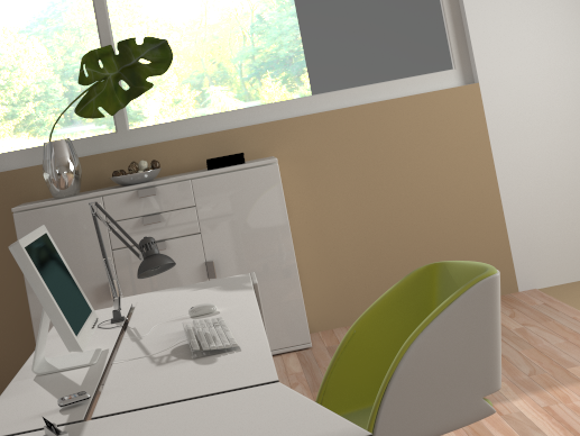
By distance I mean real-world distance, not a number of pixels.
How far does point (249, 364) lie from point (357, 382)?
42cm

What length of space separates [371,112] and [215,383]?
3.61 m

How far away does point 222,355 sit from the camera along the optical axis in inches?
116

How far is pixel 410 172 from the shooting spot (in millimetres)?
6097

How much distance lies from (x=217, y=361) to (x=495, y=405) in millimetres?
1771

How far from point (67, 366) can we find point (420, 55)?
366 centimetres

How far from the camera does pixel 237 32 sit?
237 inches

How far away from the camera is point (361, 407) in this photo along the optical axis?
307cm

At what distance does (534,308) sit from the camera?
5.75m

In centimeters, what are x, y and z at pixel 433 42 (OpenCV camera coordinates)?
(90, -110, 614)

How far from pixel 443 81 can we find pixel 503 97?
1.23 ft

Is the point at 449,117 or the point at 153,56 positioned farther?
the point at 449,117

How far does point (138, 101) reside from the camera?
6024mm

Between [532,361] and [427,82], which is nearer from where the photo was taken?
[532,361]

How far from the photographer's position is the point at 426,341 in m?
2.78

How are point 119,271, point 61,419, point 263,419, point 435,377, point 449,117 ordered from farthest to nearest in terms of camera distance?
point 449,117 → point 119,271 → point 435,377 → point 61,419 → point 263,419

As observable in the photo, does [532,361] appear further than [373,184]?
No

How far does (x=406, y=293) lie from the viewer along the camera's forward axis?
3.13 metres

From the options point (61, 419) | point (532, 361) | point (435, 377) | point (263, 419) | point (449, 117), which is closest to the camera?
point (263, 419)

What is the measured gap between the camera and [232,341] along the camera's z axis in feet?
9.96

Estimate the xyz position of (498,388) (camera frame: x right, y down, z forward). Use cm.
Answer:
(58, 47, 288)

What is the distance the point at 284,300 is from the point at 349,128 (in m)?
1.12

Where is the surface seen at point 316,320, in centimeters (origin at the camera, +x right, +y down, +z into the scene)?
(16, 61, 614)
